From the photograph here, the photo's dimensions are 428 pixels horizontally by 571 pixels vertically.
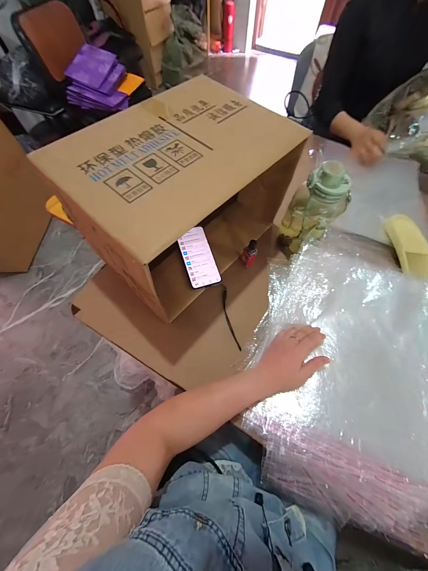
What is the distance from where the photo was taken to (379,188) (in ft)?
2.301

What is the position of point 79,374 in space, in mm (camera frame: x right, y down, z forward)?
(-664, 437, 1050)

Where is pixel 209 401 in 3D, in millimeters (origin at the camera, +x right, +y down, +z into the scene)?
(-8, 217, 397)

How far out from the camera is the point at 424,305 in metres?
0.442

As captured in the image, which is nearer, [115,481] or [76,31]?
[115,481]

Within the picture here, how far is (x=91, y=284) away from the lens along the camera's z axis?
48.9 centimetres

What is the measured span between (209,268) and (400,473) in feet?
1.594

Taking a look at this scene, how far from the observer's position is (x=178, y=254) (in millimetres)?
510

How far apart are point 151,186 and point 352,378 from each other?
484mm

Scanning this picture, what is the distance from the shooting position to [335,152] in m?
0.809

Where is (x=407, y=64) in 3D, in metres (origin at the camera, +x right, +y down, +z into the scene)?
(0.645, -0.737, 0.710)

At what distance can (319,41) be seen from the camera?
3.359 feet

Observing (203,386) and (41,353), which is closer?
(203,386)

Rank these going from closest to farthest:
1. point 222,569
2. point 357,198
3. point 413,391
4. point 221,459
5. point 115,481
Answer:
point 222,569 → point 115,481 → point 413,391 → point 221,459 → point 357,198

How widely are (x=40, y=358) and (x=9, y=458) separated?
40.6 centimetres

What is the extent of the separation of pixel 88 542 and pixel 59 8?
207.0 cm

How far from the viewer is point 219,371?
42.6 centimetres

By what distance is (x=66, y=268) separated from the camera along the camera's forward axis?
1309 mm

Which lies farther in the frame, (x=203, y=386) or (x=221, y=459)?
(x=221, y=459)

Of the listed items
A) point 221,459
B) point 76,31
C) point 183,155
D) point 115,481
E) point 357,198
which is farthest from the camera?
point 76,31

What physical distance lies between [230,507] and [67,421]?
1054 millimetres

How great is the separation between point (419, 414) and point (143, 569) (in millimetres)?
457

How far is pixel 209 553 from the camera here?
7.63 inches
